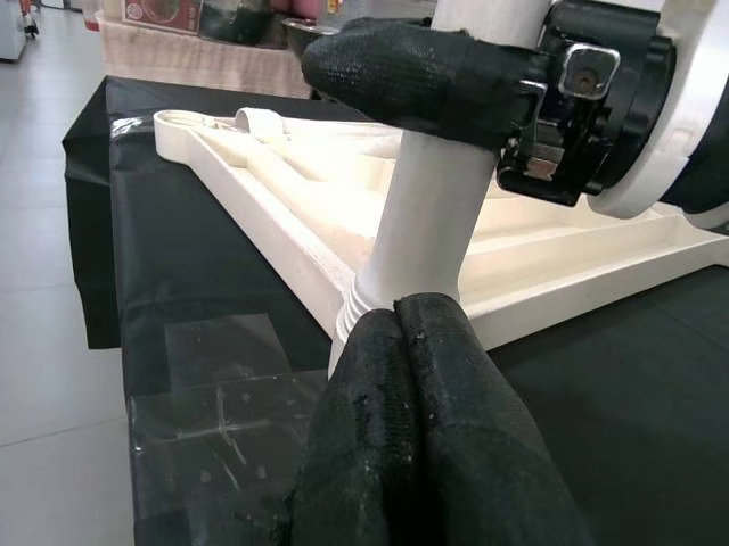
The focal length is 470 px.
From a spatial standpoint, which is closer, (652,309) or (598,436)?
(598,436)

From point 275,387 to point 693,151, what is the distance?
0.558 feet

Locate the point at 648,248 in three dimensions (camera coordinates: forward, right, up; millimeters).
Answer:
(379, 231, 21)

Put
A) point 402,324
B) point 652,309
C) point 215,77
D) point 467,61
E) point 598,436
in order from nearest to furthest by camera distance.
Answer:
point 402,324 < point 467,61 < point 598,436 < point 652,309 < point 215,77

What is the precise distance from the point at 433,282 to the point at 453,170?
4.3 centimetres

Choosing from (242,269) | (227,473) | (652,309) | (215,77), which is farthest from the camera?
(215,77)

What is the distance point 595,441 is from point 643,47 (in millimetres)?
172

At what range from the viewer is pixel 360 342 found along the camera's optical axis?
76 millimetres

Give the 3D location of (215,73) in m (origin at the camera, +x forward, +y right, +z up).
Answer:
(1.031, -0.345, 0.452)

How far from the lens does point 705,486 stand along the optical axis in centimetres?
20.4

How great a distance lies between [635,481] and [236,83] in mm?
1099

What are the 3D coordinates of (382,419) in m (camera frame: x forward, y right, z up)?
(0.060, 0.002, -0.019)

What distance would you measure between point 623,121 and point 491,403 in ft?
0.314

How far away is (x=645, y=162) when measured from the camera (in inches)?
4.84

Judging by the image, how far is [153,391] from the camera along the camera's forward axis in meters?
0.185

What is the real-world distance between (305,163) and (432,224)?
266 mm

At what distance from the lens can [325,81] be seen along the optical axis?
0.420 feet

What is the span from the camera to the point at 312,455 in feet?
0.204

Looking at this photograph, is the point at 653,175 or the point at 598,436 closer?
the point at 653,175

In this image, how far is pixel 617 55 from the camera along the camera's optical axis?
0.113m

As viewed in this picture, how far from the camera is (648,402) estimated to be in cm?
24.8

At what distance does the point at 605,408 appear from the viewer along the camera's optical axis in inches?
9.26

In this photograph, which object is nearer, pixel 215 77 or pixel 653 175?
pixel 653 175
